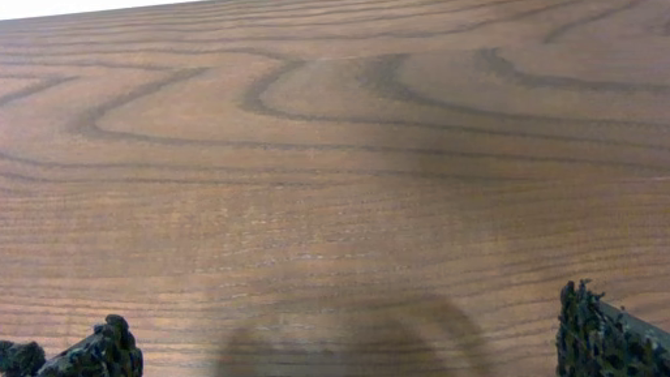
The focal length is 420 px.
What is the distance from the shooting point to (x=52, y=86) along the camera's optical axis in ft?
1.106

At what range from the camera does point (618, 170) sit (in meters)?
0.271

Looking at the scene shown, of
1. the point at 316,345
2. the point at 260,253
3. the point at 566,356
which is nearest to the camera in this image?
the point at 566,356

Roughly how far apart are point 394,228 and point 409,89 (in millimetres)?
103

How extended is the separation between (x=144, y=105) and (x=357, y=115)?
164 millimetres

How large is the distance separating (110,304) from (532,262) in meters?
0.273

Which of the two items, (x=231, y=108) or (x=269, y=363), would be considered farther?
(x=231, y=108)

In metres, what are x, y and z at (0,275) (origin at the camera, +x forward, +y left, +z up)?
(0.295, 0.238, -0.062)

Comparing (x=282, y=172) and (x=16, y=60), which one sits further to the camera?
(x=16, y=60)

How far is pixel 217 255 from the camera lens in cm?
28.0

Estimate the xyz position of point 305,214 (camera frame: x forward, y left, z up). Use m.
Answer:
(0.281, 0.020, -0.017)

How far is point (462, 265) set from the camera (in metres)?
0.260

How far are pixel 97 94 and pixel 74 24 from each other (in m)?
0.076

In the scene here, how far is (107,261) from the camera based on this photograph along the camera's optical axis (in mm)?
288

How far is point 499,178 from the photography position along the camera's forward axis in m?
0.276

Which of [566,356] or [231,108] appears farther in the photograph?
[231,108]

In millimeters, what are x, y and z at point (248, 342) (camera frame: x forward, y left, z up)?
(261, 54, -96)

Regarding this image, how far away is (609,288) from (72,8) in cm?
44.9

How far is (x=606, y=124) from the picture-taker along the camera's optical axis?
281mm

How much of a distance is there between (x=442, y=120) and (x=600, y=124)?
0.103m

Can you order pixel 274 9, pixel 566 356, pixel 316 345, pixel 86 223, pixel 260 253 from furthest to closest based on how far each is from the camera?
pixel 274 9
pixel 86 223
pixel 260 253
pixel 316 345
pixel 566 356

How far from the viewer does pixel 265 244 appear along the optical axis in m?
0.278

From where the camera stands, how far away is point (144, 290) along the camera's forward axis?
27.9 centimetres
